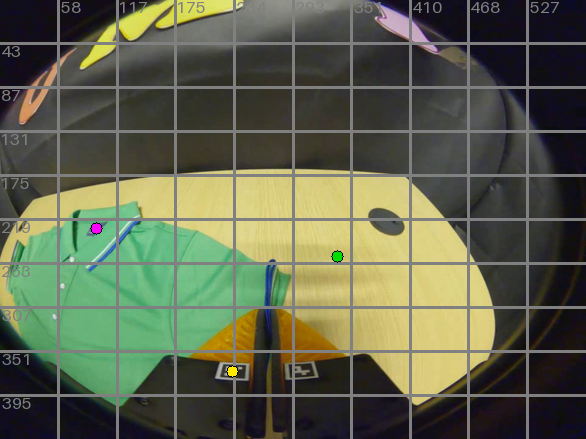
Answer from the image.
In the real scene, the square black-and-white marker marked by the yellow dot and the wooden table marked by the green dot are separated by 16 centimetres, point to point.
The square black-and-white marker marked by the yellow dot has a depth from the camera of 5 centimetres.
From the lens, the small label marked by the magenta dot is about 17 centimetres away.
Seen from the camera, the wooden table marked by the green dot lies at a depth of 19 centimetres.
